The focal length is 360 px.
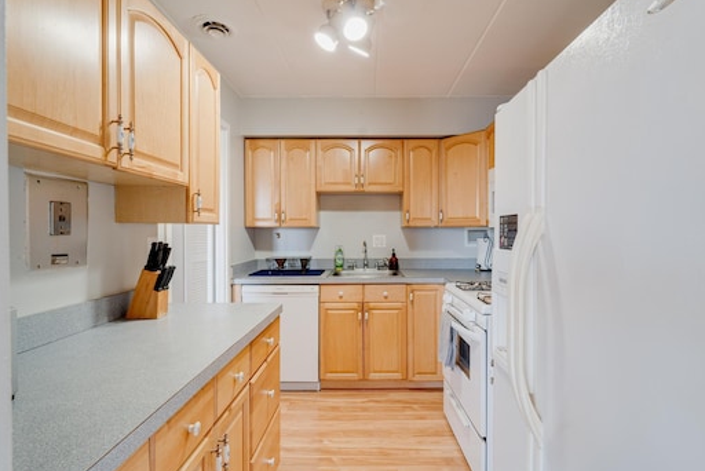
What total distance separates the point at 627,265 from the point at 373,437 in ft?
6.84

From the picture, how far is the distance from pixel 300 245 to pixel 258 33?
187 cm

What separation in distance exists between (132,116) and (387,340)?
2.35 metres

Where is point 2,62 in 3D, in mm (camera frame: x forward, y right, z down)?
(398, -375, -186)

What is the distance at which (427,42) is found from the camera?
7.26 feet

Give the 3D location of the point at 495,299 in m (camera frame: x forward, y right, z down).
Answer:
(1.33, 0.54, 0.24)

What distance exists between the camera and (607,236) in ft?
2.09

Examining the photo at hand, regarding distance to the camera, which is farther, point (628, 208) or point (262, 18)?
point (262, 18)

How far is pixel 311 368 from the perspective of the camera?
2918 millimetres

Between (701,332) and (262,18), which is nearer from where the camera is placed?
(701,332)

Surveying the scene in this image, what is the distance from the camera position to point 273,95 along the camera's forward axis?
3116mm

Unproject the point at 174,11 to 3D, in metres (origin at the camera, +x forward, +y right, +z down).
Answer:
(1.97, -0.96, -1.21)

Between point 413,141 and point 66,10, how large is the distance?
8.49 ft

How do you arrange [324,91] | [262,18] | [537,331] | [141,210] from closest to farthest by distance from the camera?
[537,331] → [141,210] → [262,18] → [324,91]

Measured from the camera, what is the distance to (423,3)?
1.84 meters

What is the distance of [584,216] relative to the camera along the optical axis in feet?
2.32

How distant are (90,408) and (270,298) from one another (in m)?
2.13

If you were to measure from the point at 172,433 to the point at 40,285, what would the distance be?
807 millimetres

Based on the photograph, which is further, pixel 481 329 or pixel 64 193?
pixel 481 329

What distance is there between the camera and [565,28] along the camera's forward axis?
2.04 meters

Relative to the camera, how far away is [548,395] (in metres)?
0.83

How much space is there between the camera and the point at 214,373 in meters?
1.05

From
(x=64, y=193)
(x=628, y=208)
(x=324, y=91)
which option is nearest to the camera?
(x=628, y=208)
